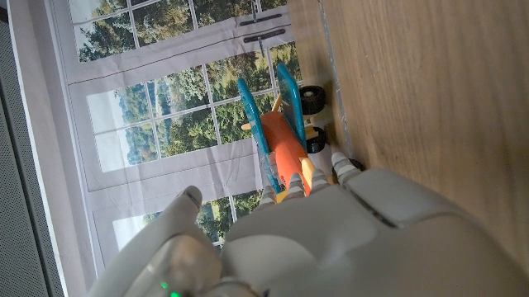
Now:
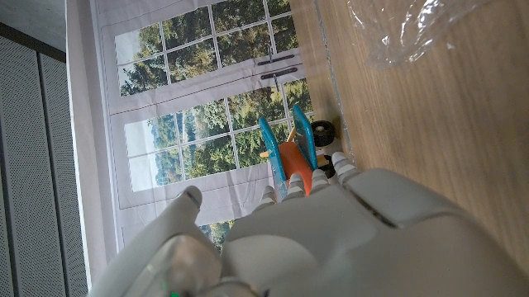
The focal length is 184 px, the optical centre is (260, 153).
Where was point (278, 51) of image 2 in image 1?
[264, 9]
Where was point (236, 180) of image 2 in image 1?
[218, 157]
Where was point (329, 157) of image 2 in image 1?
[319, 129]
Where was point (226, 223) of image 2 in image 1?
[208, 204]
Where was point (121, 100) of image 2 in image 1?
[81, 66]
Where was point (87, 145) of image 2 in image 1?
[44, 120]
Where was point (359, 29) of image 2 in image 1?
out of view
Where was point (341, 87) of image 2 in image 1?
[335, 36]
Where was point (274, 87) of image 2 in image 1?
[259, 51]
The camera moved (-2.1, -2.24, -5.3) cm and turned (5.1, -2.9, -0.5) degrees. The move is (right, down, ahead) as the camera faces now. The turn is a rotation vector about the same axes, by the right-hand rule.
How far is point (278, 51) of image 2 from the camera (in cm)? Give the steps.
In image 1: (264, 9)
Lens distortion: small, but non-square pixels can throw off triangulation
Depth by eye ≈ 63.4 cm
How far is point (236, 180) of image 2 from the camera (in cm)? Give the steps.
In image 1: (218, 157)
Lens distortion: small
Without the rotation = (218, 157) rotated by (-5.1, 2.9, 0.5) degrees = (227, 173)
Shift in x = 227 − 236 = -9 px, too small to triangulate
Depth by eye ≈ 62.8 cm
